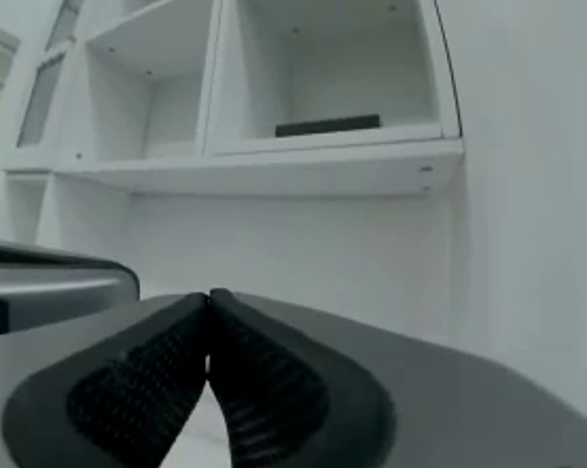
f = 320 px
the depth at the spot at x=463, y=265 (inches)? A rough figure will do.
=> approx. 19 inches
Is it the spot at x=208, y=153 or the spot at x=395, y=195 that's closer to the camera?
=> the spot at x=208, y=153
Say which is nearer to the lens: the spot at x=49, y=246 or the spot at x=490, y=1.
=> the spot at x=490, y=1
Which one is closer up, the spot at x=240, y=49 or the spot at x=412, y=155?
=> the spot at x=412, y=155
